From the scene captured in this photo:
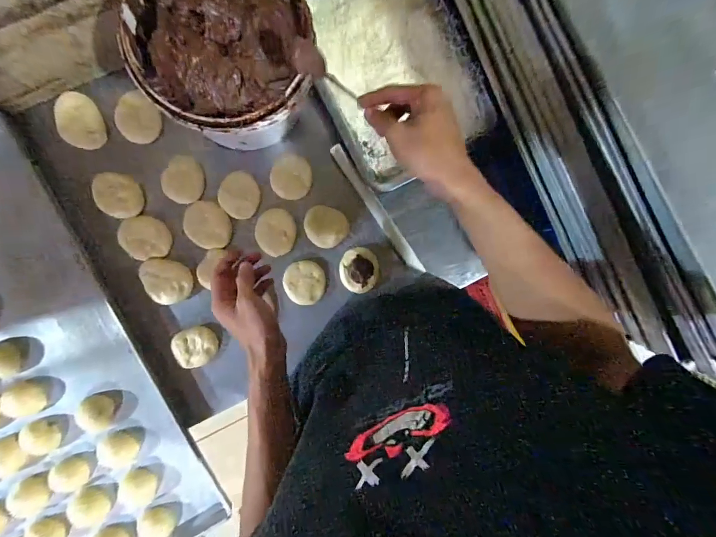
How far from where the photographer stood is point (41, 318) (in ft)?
1.934

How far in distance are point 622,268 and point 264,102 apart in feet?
1.583

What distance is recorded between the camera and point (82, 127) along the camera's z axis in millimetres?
583

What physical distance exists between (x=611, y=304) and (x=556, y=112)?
0.892 feet

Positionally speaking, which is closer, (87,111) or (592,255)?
(592,255)

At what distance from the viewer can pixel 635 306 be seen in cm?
47.4

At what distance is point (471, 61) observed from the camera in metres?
0.605

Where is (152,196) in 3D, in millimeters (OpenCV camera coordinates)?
(-330, -116, 605)

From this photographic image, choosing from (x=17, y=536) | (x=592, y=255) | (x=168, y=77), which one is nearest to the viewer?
(x=168, y=77)

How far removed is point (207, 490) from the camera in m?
0.611

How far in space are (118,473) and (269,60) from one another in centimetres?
66.0

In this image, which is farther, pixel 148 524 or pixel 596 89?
pixel 148 524

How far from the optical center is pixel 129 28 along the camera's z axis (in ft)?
1.477

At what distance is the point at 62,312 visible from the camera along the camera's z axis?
0.592 meters

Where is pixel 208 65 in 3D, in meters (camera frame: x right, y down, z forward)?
(-0.173, -0.233, 0.435)

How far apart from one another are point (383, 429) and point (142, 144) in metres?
0.578

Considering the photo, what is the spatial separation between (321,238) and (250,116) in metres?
0.219

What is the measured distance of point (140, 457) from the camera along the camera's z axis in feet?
2.010

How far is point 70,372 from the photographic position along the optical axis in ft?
1.956

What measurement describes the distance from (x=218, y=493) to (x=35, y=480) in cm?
28.2

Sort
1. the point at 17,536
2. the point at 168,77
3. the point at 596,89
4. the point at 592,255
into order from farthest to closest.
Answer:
the point at 17,536 → the point at 592,255 → the point at 168,77 → the point at 596,89

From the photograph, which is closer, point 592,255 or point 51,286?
point 592,255

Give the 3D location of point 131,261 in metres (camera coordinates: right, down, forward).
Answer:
(-0.360, -0.011, 0.599)
